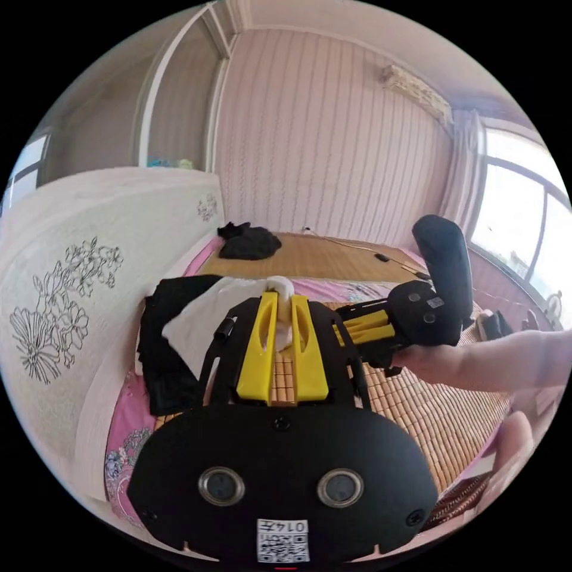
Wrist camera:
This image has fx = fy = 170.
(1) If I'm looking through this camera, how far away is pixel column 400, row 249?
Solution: 164.3 centimeters
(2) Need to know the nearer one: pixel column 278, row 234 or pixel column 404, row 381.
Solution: pixel column 404, row 381
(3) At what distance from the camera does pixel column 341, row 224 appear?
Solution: 156.2 centimeters
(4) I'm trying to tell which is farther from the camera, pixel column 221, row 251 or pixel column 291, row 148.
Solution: pixel column 291, row 148
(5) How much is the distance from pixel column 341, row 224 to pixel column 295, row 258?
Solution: 84.0 centimeters
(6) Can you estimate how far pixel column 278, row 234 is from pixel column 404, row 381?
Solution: 137.0 centimeters
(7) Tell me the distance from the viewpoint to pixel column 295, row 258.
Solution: 106.5 centimeters
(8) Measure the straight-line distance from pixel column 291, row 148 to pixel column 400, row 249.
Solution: 155.8 centimeters
